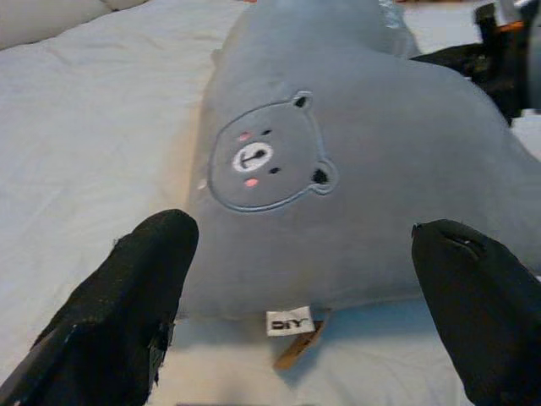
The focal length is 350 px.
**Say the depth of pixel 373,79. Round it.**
About 8 inches from the camera.

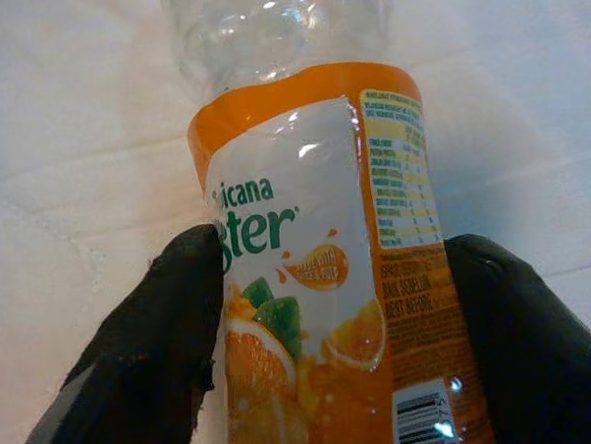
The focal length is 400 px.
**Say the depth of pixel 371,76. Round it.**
About 3 inches from the camera.

